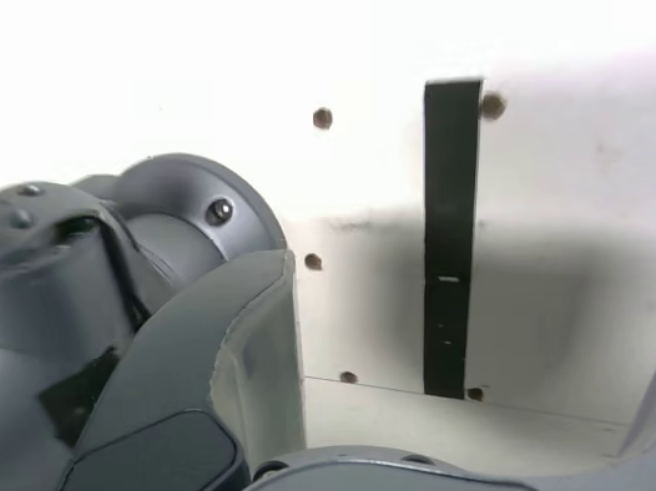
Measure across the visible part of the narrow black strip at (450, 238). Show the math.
Actual size ≈ 2.0 cm
Endpoints: (425, 238), (473, 238)
Size in pixels = 473 - 425 = 48 px
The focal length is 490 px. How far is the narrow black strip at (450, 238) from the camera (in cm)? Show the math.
Distance from the camera = focal length * actual size / size in pixels = 490 * 2.0 / 48 = 20.4 cm
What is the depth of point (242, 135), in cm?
21.4
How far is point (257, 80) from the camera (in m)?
0.199
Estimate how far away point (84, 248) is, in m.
0.149
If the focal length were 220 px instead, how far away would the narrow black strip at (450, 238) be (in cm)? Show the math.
Distance from the camera = focal length * actual size / size in pixels = 220 * 2.0 / 48 = 9.2 cm
